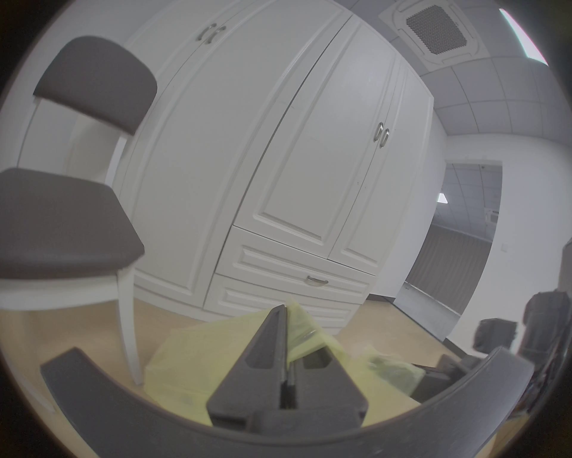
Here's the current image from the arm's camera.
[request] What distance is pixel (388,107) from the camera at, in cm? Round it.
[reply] 53 centimetres.
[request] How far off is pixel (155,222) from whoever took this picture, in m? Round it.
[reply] 0.40 metres.
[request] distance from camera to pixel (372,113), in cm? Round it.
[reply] 52 centimetres.
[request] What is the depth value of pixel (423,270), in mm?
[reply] 4755 millimetres.
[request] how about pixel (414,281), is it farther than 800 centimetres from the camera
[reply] No.
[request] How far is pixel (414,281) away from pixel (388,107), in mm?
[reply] 6992 millimetres.
